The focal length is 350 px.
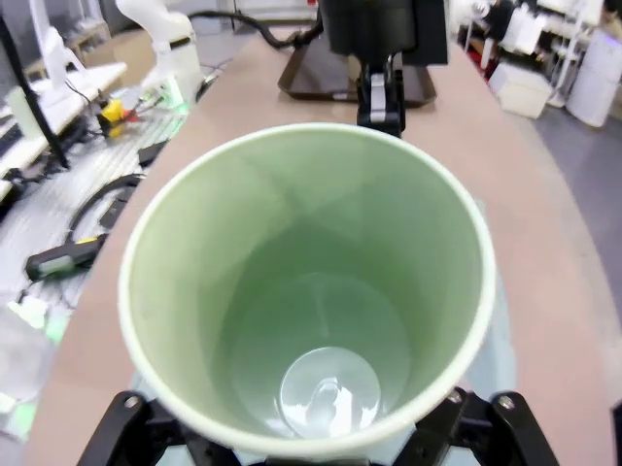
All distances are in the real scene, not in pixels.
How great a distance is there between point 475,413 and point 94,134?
1.00m

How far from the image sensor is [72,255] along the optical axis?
1.675ft

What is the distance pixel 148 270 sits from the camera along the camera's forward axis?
91mm

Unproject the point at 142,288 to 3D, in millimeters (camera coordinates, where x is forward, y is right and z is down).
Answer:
(87, -47, 13)

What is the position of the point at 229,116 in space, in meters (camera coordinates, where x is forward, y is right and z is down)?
(0.571, -0.149, -0.217)

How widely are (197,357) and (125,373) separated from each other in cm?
24.5

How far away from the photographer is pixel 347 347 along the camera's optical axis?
182mm

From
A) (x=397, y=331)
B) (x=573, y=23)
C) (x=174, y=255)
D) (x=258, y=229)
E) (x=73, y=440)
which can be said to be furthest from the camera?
(x=573, y=23)

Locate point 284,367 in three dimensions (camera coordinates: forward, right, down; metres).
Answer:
(0.175, -0.016, 0.066)

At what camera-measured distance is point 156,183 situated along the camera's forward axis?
0.46 meters

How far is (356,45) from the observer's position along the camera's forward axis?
0.20 metres

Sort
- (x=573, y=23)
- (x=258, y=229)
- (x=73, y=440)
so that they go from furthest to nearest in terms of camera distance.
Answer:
1. (x=573, y=23)
2. (x=73, y=440)
3. (x=258, y=229)

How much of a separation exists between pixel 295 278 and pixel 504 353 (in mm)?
239

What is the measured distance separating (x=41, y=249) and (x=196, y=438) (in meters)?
0.73

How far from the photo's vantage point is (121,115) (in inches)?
31.28

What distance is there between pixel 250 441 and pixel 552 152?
262.4 centimetres

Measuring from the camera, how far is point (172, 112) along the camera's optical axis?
2.812 feet

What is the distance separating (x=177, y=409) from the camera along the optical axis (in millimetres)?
61

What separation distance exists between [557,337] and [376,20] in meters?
0.34

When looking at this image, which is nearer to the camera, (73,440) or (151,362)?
(151,362)

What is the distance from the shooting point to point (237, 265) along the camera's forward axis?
0.13 metres

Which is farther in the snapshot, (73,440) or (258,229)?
(73,440)

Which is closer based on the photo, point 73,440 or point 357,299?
point 357,299
